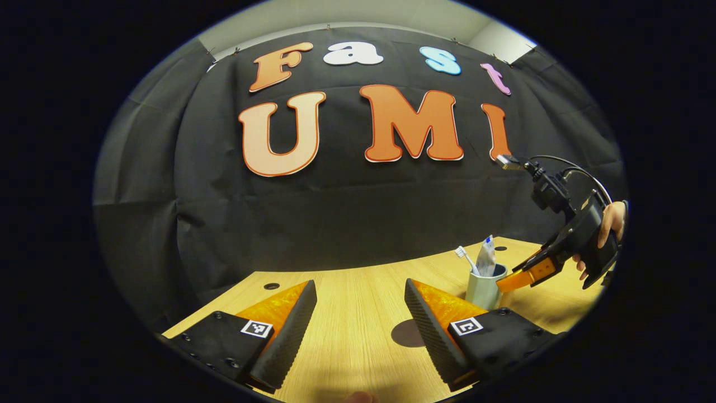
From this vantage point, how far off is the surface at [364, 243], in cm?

61.4 cm

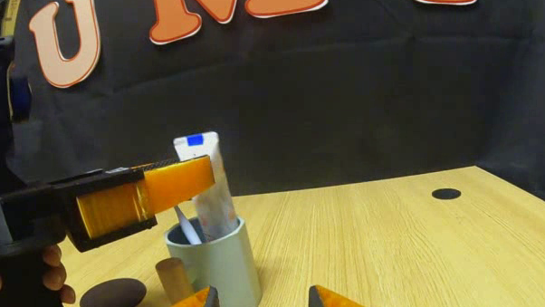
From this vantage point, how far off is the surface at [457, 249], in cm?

27.5 cm

